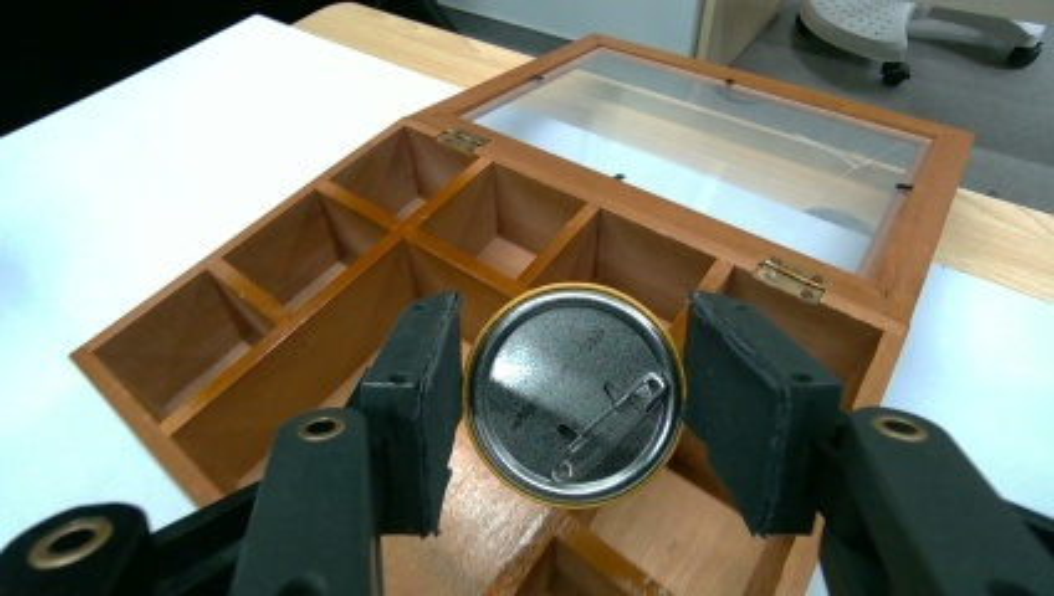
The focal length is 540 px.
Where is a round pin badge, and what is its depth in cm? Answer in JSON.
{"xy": [572, 396], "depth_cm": 9.1}
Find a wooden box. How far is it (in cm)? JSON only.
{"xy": [374, 234], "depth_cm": 26.0}
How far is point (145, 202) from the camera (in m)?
0.359
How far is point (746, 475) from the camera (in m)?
0.074
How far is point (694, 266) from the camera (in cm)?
23.1
